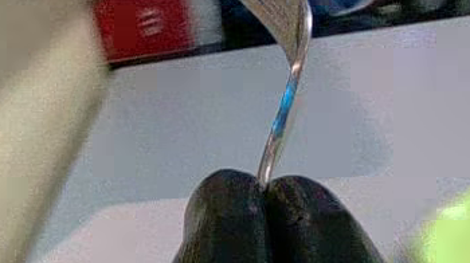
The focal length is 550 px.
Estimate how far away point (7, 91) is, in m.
0.514
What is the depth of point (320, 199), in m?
0.085
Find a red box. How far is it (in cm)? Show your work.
Location: (143, 22)
Edges: (99, 28), (188, 15)
Apparent size = sqrt((188 - 99)^2 + (28 - 15)^2) = 90 px
Actual size: about 13.7 cm
Distance from the camera = focal length * actual size / apparent size = 550 * 13.7 / 90 = 83.7 cm
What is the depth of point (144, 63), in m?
0.843
